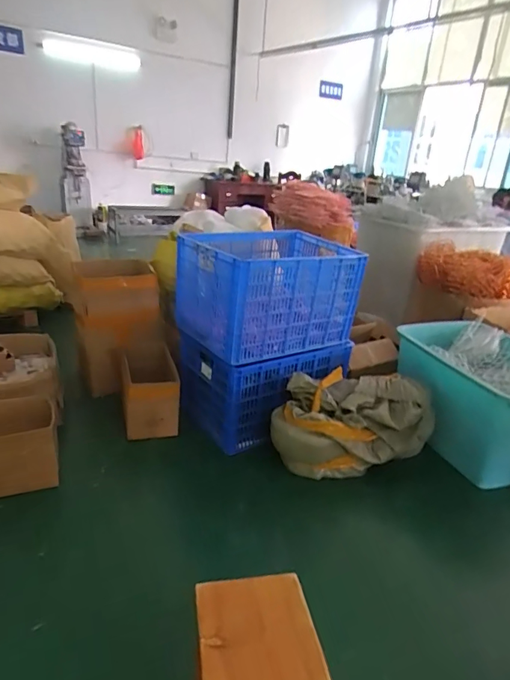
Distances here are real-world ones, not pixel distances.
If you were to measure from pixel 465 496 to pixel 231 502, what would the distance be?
82.3cm

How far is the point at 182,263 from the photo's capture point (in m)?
1.735

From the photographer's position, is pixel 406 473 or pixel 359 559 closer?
pixel 359 559

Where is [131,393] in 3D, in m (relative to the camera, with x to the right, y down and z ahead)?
(-0.478, 0.206, 1.733)

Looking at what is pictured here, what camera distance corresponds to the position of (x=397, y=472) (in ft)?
5.372

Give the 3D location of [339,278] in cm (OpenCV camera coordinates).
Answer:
(32.5, -23.5, 172.5)

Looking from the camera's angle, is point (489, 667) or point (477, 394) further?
point (477, 394)

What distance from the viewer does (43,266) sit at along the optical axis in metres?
2.426

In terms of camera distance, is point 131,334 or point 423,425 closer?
point 423,425

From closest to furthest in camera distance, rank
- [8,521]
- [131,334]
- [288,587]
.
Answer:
[288,587], [8,521], [131,334]

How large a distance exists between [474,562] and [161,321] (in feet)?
4.757

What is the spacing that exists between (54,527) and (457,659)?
3.859 feet

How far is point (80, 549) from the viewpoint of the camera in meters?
1.310

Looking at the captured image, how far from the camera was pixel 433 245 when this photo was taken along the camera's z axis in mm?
2526

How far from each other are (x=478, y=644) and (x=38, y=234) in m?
2.509

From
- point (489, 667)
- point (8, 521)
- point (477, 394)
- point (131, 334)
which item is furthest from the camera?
point (131, 334)

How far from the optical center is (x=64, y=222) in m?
2.510

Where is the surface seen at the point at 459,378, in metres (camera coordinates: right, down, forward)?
(0.743, 0.139, 1.632)

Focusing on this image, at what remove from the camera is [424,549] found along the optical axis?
56.17 inches

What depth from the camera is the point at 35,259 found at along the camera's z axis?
2.372m

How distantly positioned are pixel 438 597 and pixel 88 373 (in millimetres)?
1605

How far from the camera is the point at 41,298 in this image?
2450mm

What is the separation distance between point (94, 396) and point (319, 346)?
40.39 inches
